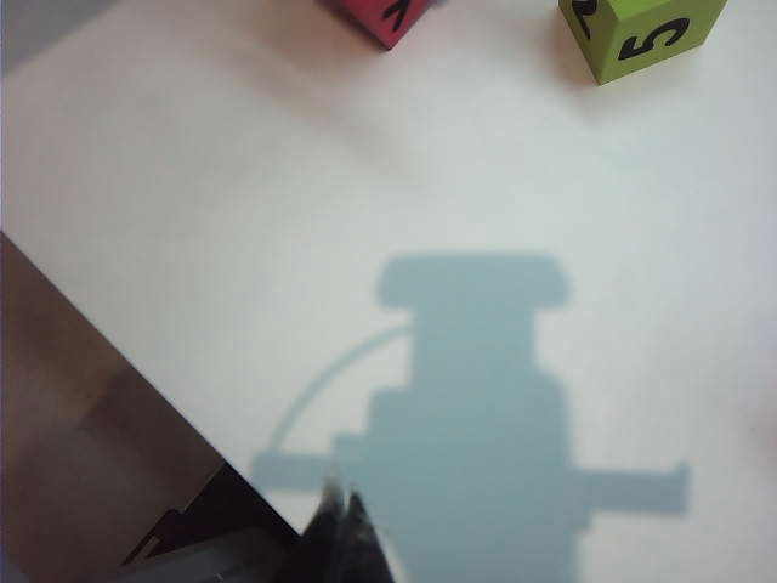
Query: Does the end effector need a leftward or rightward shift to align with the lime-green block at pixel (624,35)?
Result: Right.
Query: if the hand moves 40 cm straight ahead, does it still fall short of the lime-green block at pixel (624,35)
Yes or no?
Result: No.
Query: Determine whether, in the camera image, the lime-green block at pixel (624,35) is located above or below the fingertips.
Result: Above.
